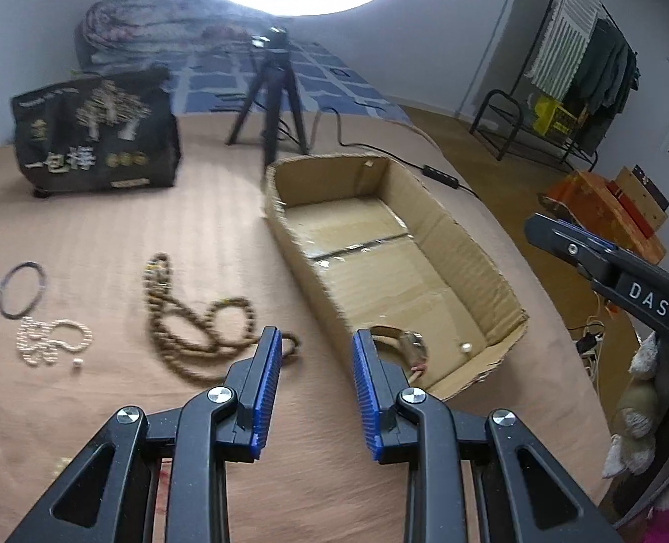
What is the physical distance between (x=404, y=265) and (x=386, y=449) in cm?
27.9

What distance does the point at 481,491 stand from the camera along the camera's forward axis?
2.22 inches

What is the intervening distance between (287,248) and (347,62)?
63.33 inches

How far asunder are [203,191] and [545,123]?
2183 millimetres

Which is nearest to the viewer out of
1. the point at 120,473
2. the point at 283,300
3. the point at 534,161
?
the point at 120,473

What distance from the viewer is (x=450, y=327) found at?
0.290 m

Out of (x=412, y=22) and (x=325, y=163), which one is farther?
(x=412, y=22)

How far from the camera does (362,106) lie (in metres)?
0.664

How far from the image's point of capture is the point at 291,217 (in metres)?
0.330

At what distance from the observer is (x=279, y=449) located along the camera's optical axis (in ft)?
0.632

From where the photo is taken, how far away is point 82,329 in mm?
195

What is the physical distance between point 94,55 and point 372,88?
0.967 m

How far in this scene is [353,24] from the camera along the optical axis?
1.223m

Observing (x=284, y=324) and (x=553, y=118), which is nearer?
(x=284, y=324)

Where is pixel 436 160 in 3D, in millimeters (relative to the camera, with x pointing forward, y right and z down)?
(551, 204, -215)

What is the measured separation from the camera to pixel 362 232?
34.4 centimetres

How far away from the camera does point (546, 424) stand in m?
0.250

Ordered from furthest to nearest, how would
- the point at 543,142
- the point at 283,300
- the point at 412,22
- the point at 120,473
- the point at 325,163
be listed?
the point at 543,142 > the point at 412,22 > the point at 325,163 > the point at 283,300 > the point at 120,473

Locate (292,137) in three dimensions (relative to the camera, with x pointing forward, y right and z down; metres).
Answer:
(0.464, -0.067, -0.220)

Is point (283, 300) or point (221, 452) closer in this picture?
point (221, 452)

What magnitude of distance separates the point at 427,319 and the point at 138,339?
0.864 ft

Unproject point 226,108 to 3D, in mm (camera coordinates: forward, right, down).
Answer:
(515, -210, -322)

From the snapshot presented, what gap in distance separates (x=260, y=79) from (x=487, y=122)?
2.253 metres
